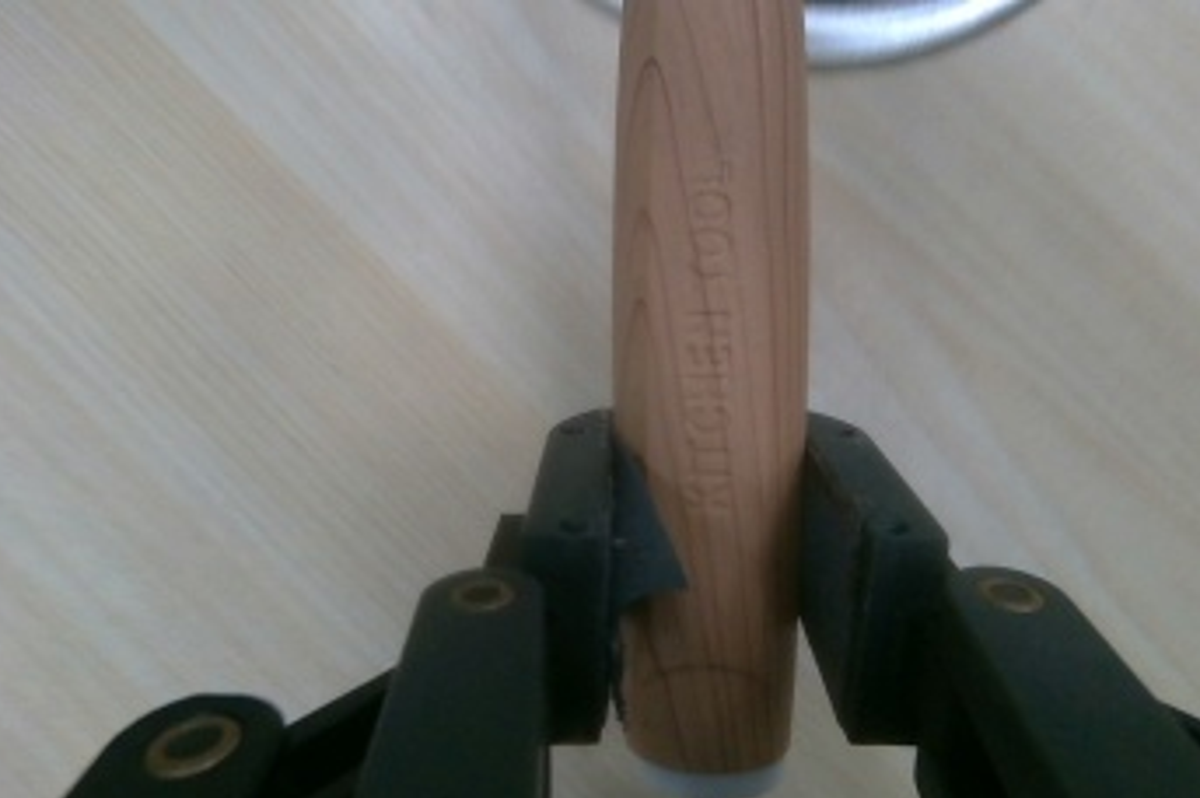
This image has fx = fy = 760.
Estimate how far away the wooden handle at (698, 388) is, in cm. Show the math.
Real size: about 2.3 cm
Edges: (613, 388), (806, 388)
Size in pixels = 806 - 613 = 193 px
Depth = focal length * real size / size in pixels = 760 * 2.3 / 193 = 9.1 cm
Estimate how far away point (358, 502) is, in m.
0.144
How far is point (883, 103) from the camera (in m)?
0.153
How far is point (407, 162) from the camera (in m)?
0.148
